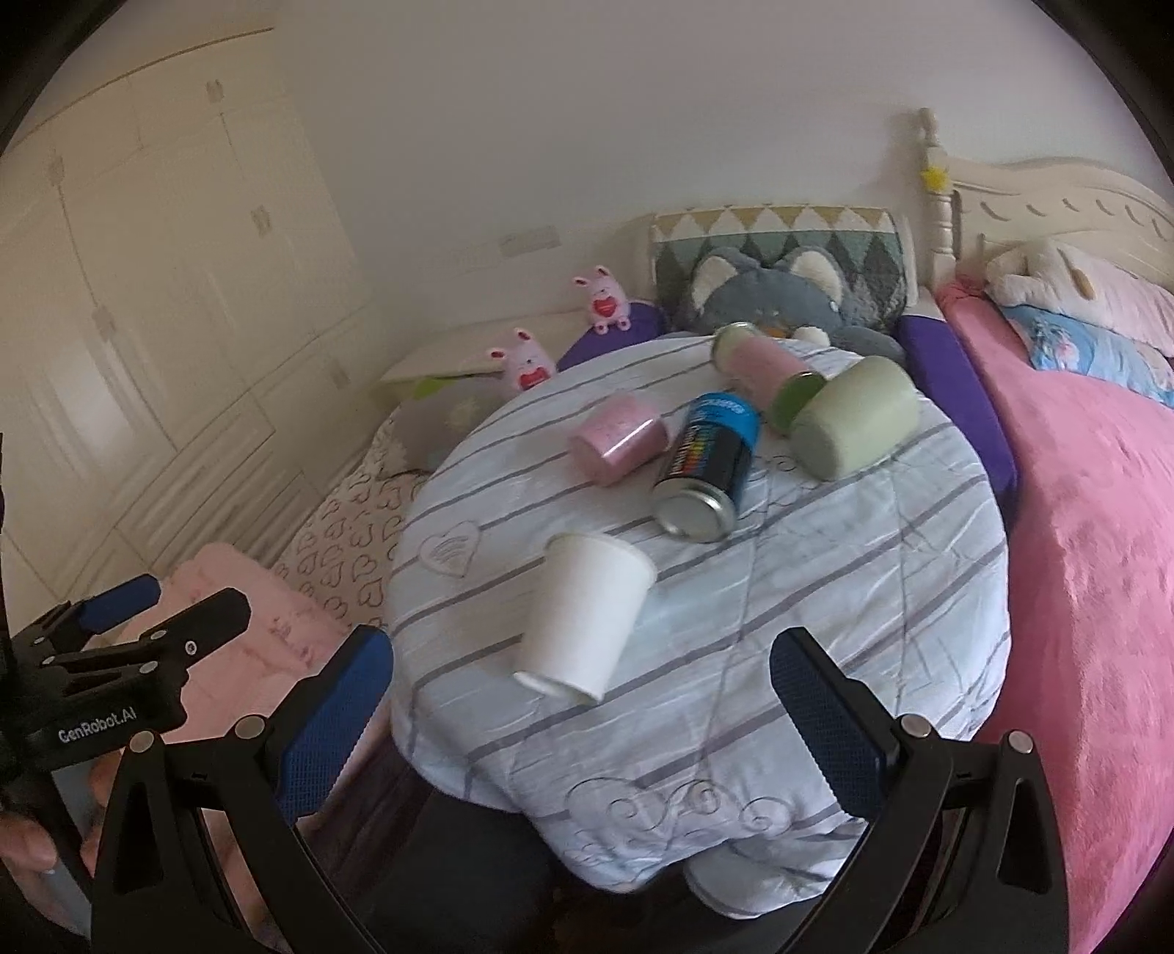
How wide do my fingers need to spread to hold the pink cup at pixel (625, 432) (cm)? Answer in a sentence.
In reality, the pink cup at pixel (625, 432) is 8.3cm wide.
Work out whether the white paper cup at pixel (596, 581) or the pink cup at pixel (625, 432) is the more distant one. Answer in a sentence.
As for the white paper cup at pixel (596, 581) and the pink cup at pixel (625, 432), the farther away is the pink cup.
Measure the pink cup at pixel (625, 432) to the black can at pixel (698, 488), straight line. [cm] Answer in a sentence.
Taking depth into account, the pink cup at pixel (625, 432) and the black can at pixel (698, 488) are 10.6cm apart.
